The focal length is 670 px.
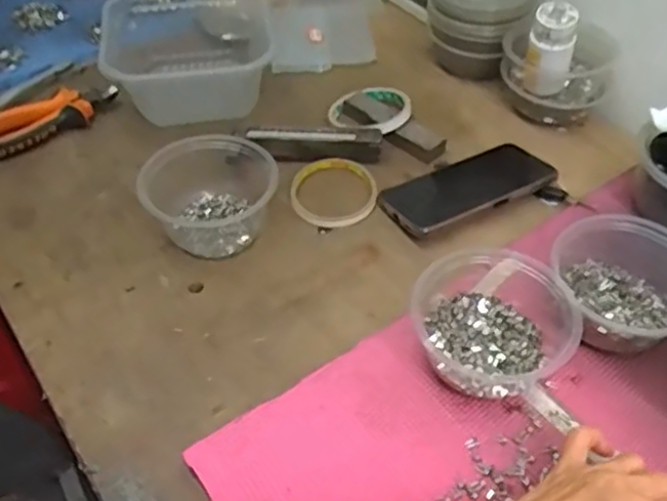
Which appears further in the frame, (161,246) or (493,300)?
(161,246)

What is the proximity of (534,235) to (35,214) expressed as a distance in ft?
1.460

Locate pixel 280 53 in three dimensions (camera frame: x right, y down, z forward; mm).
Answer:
(-58, -216, 748)

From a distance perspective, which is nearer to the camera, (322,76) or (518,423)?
(518,423)

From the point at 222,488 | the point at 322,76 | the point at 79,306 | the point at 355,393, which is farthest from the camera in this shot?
the point at 322,76

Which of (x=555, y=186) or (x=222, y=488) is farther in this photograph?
(x=555, y=186)

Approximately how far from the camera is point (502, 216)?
1.996 ft

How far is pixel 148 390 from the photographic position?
20.00 inches

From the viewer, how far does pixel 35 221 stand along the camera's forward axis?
23.57 inches

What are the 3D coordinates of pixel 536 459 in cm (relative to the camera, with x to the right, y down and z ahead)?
(13.8, 14.2, 44.8)

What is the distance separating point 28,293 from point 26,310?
2.1cm

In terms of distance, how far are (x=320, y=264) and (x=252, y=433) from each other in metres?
0.170

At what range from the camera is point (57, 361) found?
1.704 feet

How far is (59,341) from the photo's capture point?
0.536 metres

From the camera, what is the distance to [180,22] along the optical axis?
0.788 meters

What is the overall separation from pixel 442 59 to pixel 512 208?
0.236 m

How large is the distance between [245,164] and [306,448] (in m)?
0.292

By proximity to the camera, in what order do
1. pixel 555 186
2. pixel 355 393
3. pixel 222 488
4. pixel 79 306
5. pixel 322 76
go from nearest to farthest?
1. pixel 222 488
2. pixel 355 393
3. pixel 79 306
4. pixel 555 186
5. pixel 322 76

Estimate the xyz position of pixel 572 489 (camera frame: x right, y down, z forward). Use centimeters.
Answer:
(13.5, 13.5, 37.4)

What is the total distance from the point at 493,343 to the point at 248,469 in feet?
0.645

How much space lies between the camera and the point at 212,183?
62.2 cm

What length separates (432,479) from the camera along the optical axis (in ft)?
1.458

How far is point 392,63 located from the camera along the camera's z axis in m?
0.773
